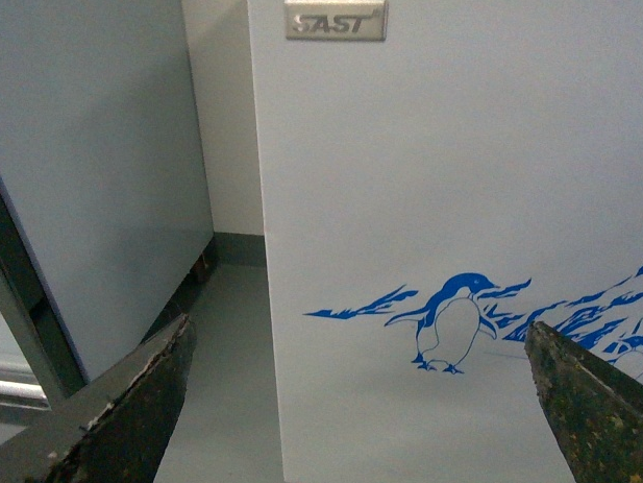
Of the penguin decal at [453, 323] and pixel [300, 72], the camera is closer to pixel [300, 72].
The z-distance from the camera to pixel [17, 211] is 500 millimeters.
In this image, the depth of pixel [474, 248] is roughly 353 millimeters.
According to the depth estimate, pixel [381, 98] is 304 millimeters from the camera.
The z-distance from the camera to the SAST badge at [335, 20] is 283 millimeters.
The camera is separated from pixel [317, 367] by 464 millimeters.
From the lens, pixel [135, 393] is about 73 millimeters away.
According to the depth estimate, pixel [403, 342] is 422 millimeters from the camera.
